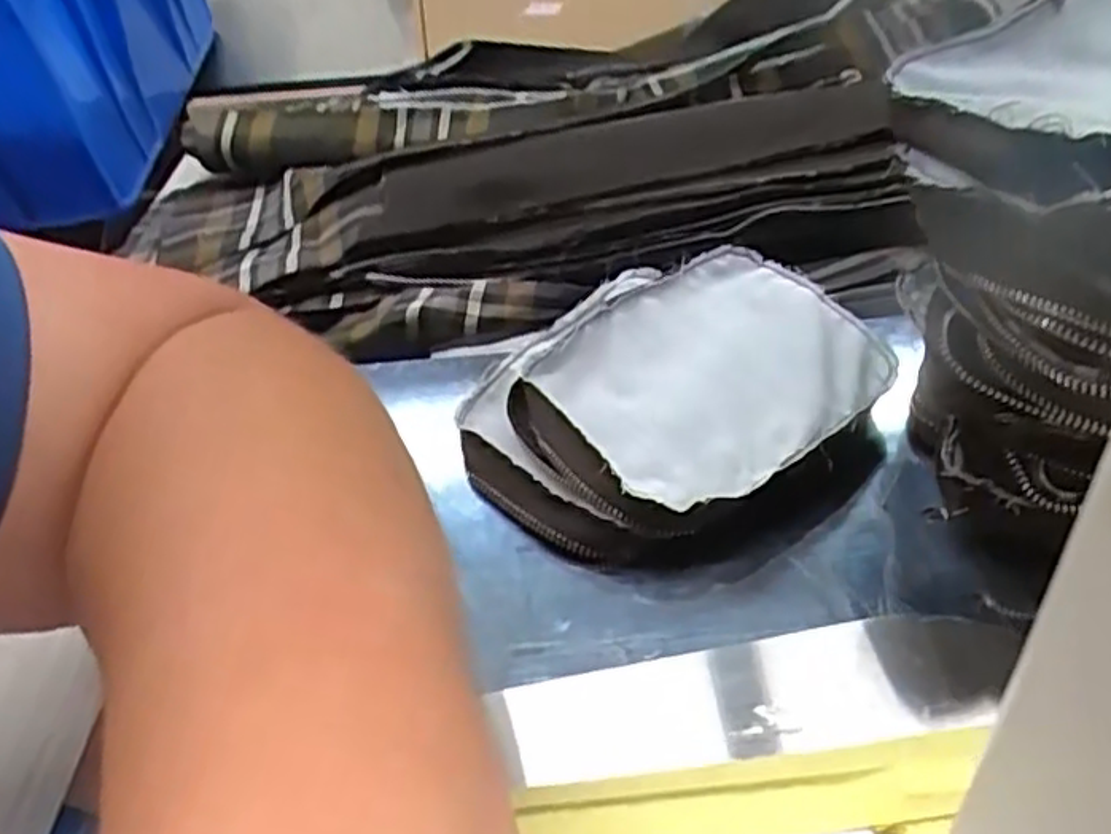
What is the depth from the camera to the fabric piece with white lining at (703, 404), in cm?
37.7
